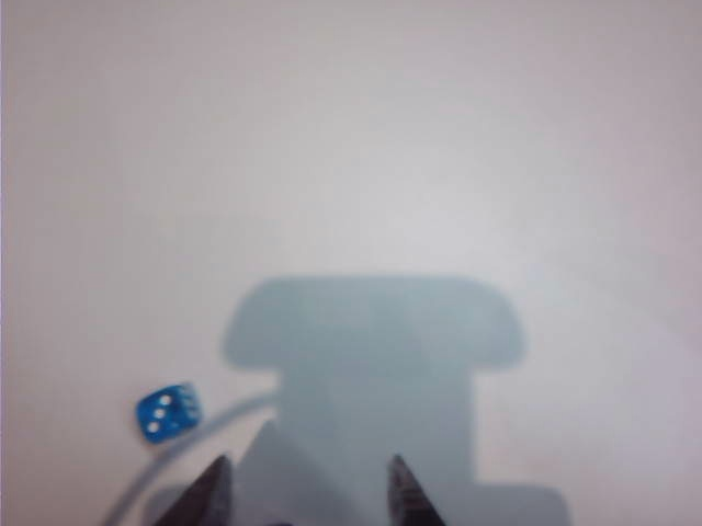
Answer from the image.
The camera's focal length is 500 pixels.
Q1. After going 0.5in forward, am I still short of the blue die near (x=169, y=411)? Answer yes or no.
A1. yes

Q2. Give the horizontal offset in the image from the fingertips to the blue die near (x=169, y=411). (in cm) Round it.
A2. It comes to 4cm to the left.

